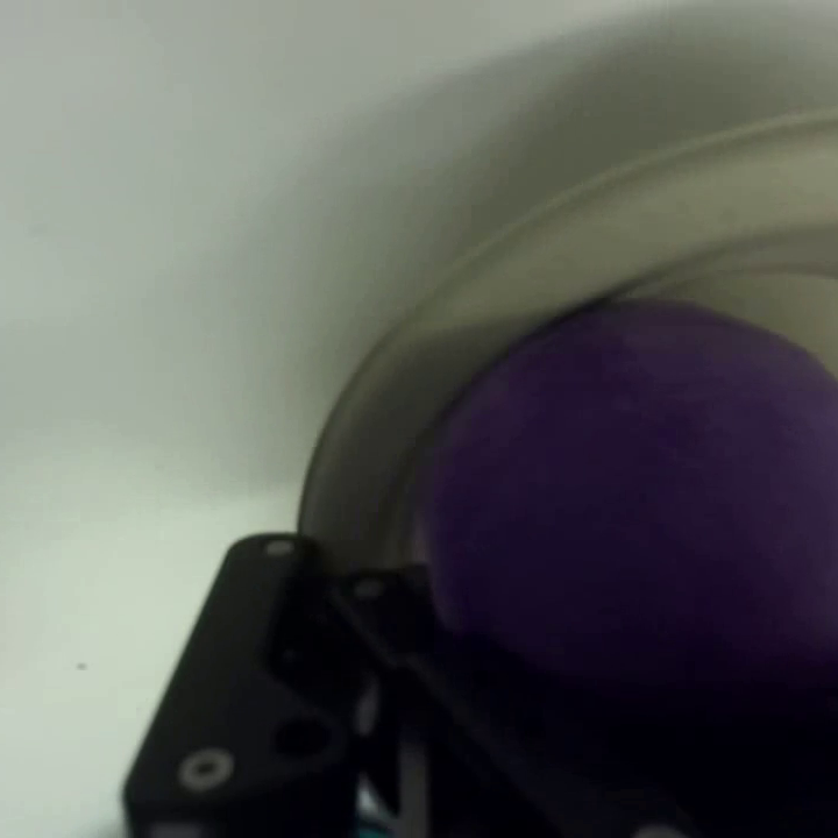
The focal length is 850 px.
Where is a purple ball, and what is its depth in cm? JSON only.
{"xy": [653, 525], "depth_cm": 9.3}
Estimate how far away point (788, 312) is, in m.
0.142
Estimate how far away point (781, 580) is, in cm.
9.1
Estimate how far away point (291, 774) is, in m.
0.087
